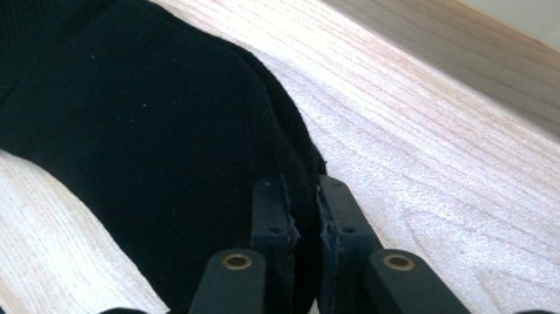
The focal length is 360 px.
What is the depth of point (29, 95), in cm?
16.1
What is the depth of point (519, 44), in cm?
12.2
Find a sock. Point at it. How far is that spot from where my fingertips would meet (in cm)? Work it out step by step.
Where the fingertips would meet: pixel (295, 201), depth ≈ 11.2 cm
Sock: pixel (117, 97), depth ≈ 14.7 cm
Ahead = object depth − fingertip depth = 14.7 − 11.2 = 3.5 cm
Right of the fingertips ≈ -7.0 cm
Down from the fingertips ≈ -4.1 cm
Straight-line distance = √(ahead² + right² + down²) = √(3.5² + (-7.0)² + (-4.1)²) = 8.8 cm
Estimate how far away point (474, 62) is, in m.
0.124
